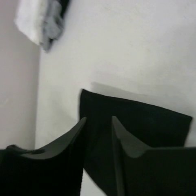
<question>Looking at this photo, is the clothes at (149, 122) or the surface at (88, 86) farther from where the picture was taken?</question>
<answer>the surface at (88, 86)</answer>
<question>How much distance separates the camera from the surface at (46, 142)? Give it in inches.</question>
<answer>22.5in</answer>
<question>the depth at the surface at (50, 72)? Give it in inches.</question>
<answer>22.8in</answer>
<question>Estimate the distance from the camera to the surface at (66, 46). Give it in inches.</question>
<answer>18.8in</answer>
